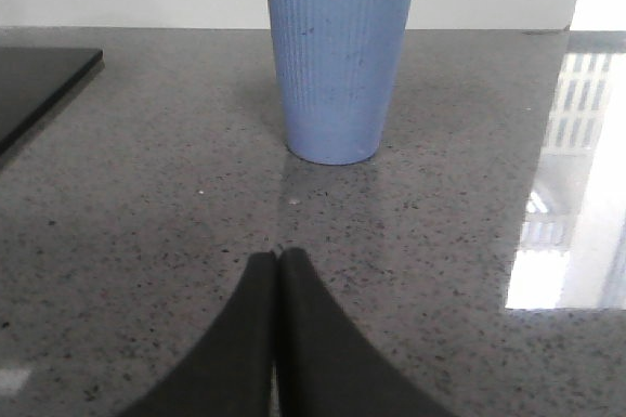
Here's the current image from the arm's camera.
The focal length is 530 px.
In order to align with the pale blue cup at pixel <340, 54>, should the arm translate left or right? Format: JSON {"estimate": "right"}
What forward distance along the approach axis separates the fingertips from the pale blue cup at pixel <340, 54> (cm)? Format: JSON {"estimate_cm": 16.9}
